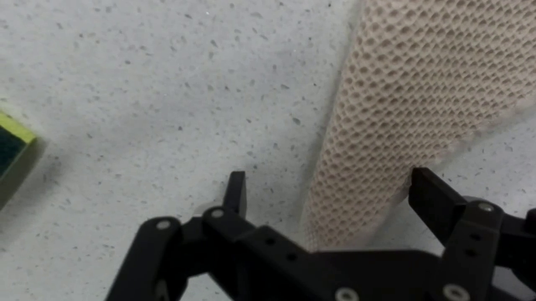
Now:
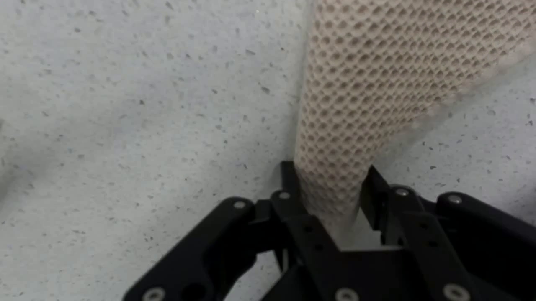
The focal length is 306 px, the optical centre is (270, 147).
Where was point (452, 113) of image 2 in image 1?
[471, 148]
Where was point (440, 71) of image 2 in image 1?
[461, 111]
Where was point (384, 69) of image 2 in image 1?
[411, 108]
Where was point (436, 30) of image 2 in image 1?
[459, 75]
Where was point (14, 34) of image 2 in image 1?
[70, 64]
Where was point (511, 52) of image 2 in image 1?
[528, 96]
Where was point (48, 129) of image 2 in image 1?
[91, 149]
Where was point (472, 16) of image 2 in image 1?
[492, 63]
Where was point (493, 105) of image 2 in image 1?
[510, 141]
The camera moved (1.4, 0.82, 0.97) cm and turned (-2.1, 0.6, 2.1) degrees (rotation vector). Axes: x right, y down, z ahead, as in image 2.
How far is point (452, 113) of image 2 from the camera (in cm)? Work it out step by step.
Match in image 1: (471, 148)
Lens distortion: small
Without the rotation = (471, 148) rotated by (2.1, -0.6, -2.1) degrees = (466, 130)
Parallax in y = 130 − 113 = 17 px
Pixels from centre = 130 − 147 = -17 px
Depth = (focal length × move down − pixels from centre × move ahead) ÷ parallax = (306 × 0.82 − (-17) × 0.97) ÷ 17 = (250.92 − (-16.49)) ÷ 17 = 267.41 ÷ 17 = 15.7 cm
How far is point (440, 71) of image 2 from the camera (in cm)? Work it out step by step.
Match in image 1: (461, 111)
Lens distortion: small
Without the rotation = (461, 111) rotated by (2.1, -0.6, -2.1) degrees = (456, 93)
Parallax in y = 93 − 71 = 22 px
Pixels from centre = 93 − 147 = -54 px
Depth = (focal length × move down − pixels from centre × move ahead) ÷ parallax = (306 × 0.82 − (-54) × 0.97) ÷ 22 = (250.92 − (-52.38)) ÷ 22 = 303.3 ÷ 22 = 13.8 cm
